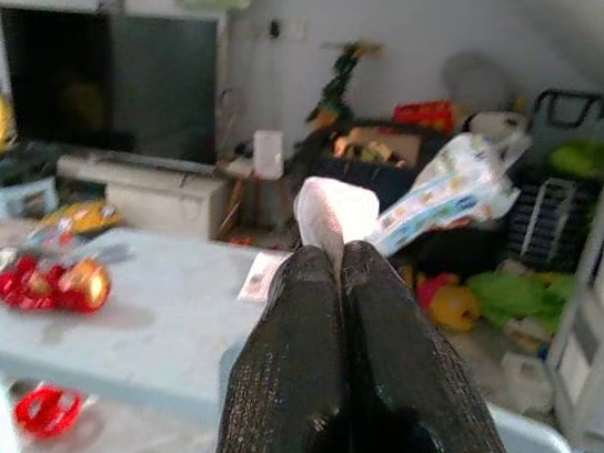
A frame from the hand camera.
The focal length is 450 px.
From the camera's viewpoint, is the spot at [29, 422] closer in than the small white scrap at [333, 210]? No.
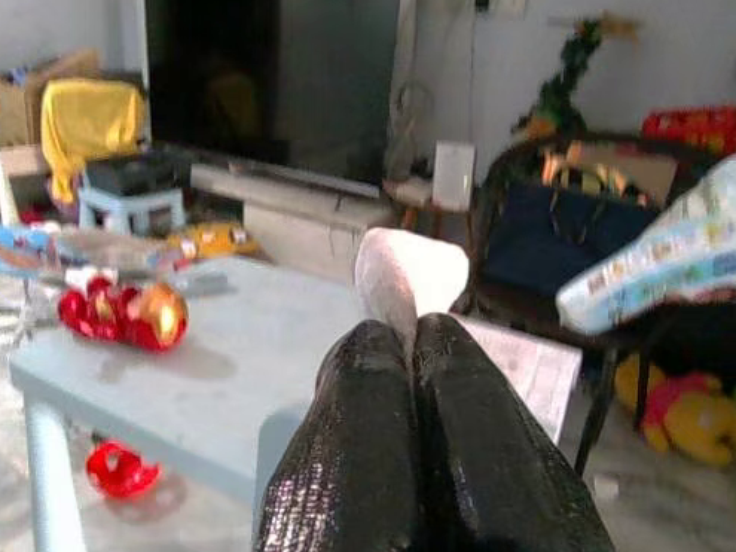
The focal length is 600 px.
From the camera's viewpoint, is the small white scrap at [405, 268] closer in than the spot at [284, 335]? Yes.
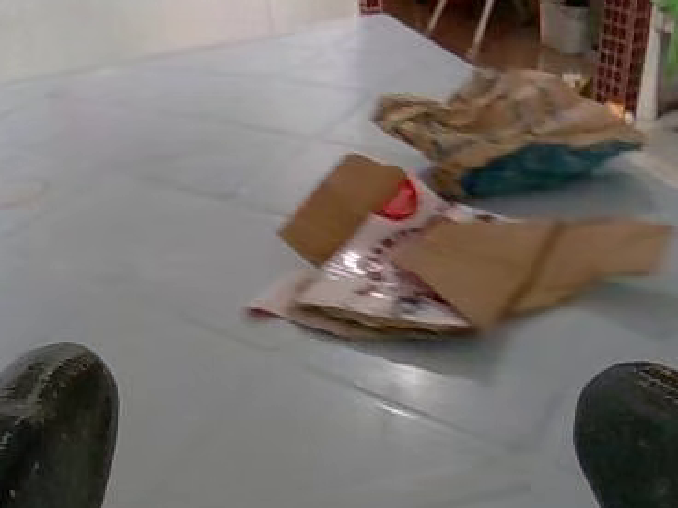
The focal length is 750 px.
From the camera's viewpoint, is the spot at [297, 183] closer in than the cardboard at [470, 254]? No.
